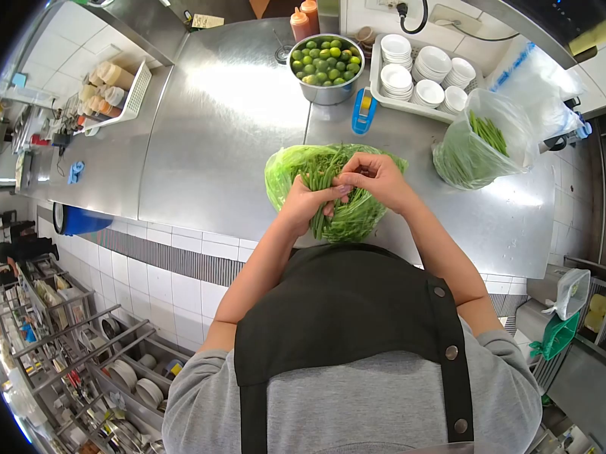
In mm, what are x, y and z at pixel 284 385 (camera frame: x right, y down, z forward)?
(-19, 134, 164)

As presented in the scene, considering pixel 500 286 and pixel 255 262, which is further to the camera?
pixel 500 286

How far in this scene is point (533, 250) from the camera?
0.49m

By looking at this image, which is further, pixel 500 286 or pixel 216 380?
pixel 500 286

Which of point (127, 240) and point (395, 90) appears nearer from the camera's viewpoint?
point (395, 90)

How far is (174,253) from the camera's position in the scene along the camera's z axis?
63.11 inches

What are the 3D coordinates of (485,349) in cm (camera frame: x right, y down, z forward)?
(20.0, 13.7, 17.3)

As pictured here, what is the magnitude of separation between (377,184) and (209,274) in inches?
60.68

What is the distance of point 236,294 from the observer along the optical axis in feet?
1.25

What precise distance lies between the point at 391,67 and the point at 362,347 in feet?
1.89

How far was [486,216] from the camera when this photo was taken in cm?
50.5

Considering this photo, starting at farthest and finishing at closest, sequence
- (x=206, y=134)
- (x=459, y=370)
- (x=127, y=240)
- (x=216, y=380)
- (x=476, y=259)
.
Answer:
(x=127, y=240) → (x=206, y=134) → (x=476, y=259) → (x=216, y=380) → (x=459, y=370)

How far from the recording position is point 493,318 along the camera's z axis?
0.27 metres

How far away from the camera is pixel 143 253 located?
1.66 metres

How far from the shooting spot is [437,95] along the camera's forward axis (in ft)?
1.46

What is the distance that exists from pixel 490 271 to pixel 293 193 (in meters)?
0.61

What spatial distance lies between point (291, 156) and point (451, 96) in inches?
16.86

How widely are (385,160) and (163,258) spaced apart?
5.967 ft

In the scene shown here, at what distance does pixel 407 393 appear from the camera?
0.14 m

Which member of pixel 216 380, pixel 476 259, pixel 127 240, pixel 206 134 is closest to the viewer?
pixel 216 380

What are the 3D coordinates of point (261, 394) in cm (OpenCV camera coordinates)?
(-4.0, 14.5, 16.2)

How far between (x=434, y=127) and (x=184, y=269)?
70.42 inches

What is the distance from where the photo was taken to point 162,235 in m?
1.60
